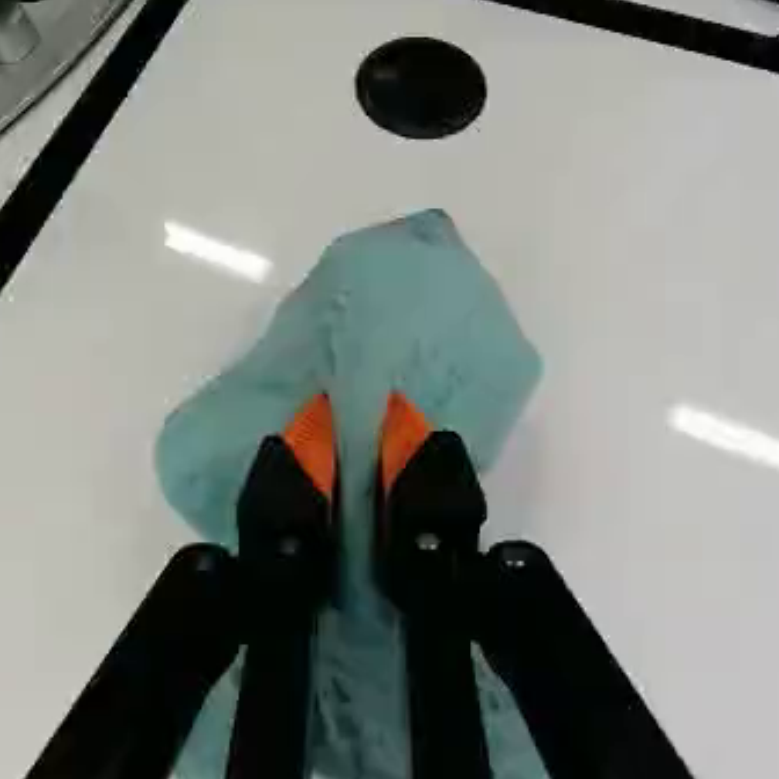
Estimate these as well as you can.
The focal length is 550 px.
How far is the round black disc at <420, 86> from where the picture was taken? The camera is separated from the round black disc at <420, 86> by 36.8 centimetres.
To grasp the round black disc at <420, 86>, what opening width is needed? The true width of the round black disc at <420, 86> is 8.6 centimetres.
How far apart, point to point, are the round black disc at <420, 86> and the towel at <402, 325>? The segment joining the round black disc at <420, 86> and the towel at <402, 325> has a length of 25.5 centimetres.
